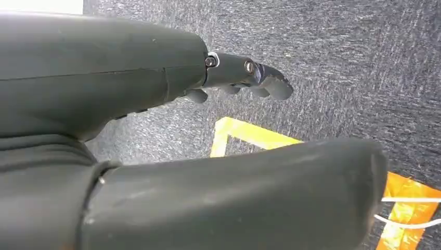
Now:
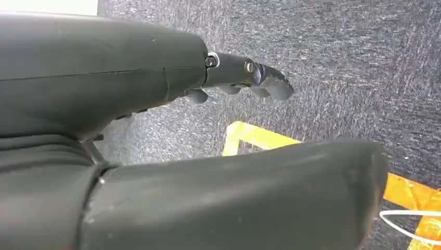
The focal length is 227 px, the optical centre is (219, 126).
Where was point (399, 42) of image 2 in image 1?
[375, 41]
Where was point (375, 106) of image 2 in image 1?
[354, 101]
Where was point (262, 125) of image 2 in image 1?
[250, 121]
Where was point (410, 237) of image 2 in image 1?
[384, 222]
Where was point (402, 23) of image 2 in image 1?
[378, 23]
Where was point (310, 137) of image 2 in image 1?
[294, 132]
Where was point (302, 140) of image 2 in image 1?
[287, 134]
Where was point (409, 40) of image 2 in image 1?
[384, 39]
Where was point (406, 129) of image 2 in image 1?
[381, 122]
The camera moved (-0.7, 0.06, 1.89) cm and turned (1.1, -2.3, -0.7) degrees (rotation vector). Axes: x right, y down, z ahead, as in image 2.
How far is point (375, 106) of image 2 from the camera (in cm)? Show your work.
In image 1: (354, 101)
Lens distortion: small
Without the rotation = (354, 101) rotated by (-1.1, 2.3, 0.7) degrees = (367, 107)
Parallax in x = 367 − 375 = -8 px, too small to triangulate
Depth ≈ 48.4 cm
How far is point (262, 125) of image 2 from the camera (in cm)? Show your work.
In image 1: (250, 121)
Lens distortion: small
Without the rotation = (250, 121) rotated by (-1.1, 2.3, 0.7) degrees = (259, 126)
Parallax in x = 259 − 262 = -3 px, too small to triangulate
Depth ≈ 65.3 cm
